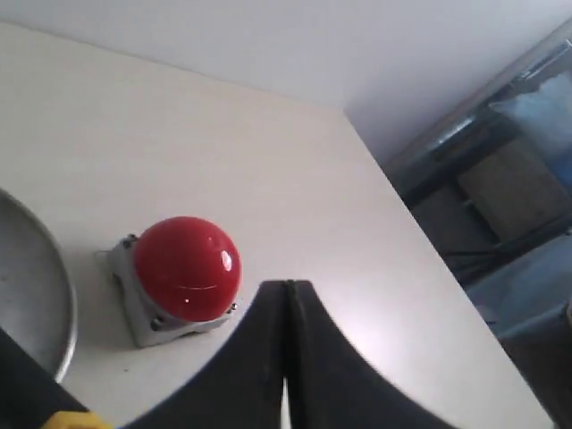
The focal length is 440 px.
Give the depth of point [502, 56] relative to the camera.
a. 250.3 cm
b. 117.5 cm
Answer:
b.
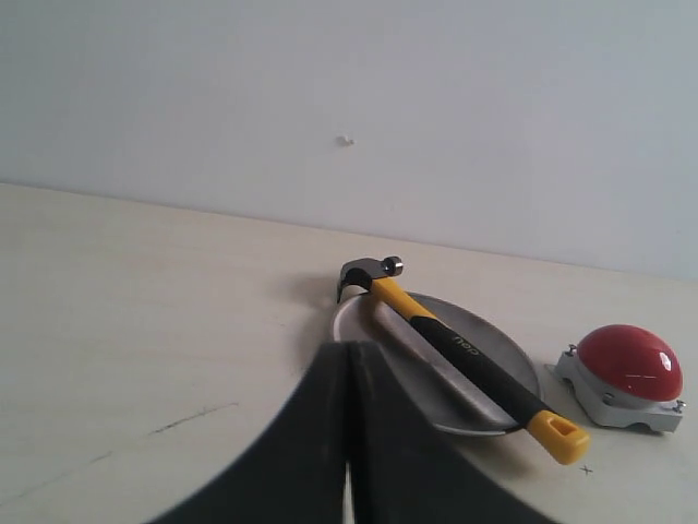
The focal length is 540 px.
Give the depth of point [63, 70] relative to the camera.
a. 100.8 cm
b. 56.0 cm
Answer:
b.
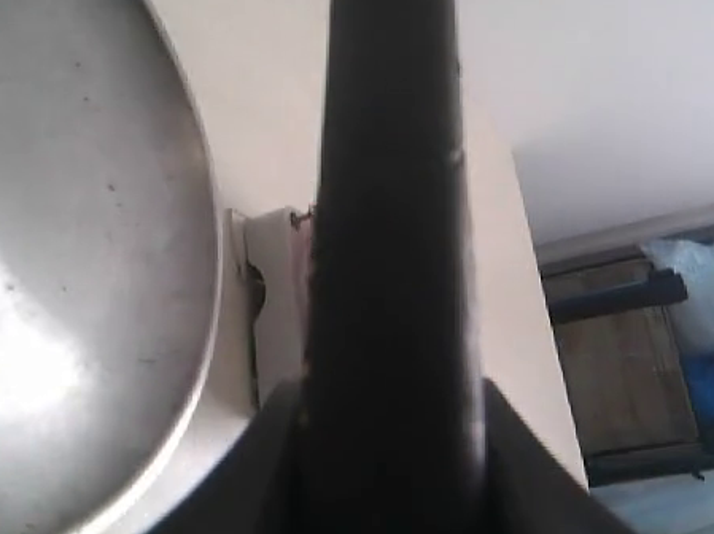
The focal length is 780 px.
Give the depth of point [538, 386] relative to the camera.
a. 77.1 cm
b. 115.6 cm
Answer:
a.
